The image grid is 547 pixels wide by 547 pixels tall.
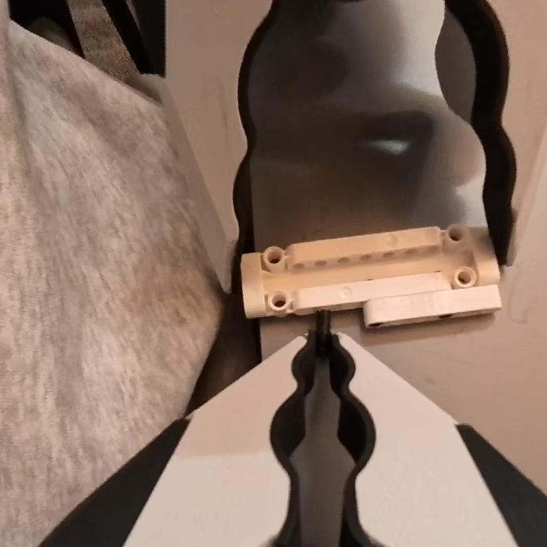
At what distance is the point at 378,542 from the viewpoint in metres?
0.060

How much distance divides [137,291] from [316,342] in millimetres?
64

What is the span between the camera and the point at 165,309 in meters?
0.158

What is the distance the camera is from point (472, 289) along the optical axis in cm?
14.8

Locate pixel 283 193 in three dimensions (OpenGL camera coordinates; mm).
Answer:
(5, 27, -179)

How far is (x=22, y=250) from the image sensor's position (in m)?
0.136

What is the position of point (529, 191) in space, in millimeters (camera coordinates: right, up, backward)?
(79, 24, -136)

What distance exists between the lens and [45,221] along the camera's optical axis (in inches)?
5.98

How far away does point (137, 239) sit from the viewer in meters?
0.168

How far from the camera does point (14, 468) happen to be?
0.117m

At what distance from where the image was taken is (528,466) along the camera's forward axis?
0.421ft

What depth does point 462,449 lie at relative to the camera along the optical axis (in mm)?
78

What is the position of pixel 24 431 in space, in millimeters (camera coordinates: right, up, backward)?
(-66, -44, -122)
